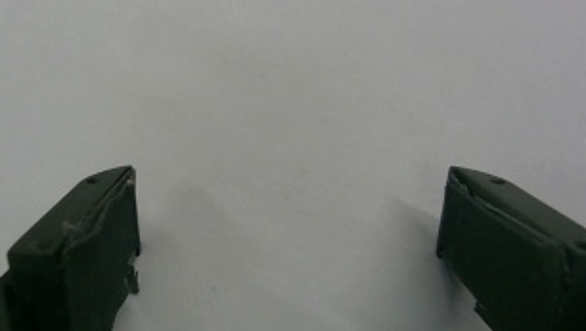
1. farther from camera: the spot at <25, 295> or the spot at <550, 81>?
the spot at <550, 81>
2. Farther one, the spot at <299, 240> or the spot at <519, 295>?
the spot at <299, 240>
3. the depth at the spot at <523, 287>?
70 mm
4. Tell me the distance between the spot at <550, 81> and the spot at <25, 295>.
155 mm
5. How far are the spot at <519, 295> and the spot at <299, 240> from each other?
51 mm
6. How far away from the viewer does the spot at <548, 62> sit?
146 mm
